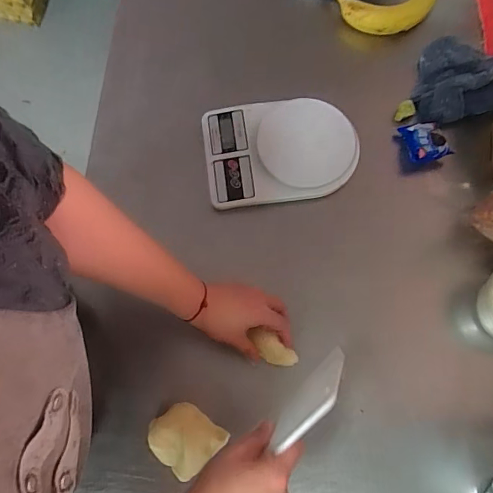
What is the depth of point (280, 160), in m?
0.623
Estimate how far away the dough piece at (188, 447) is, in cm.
53.8
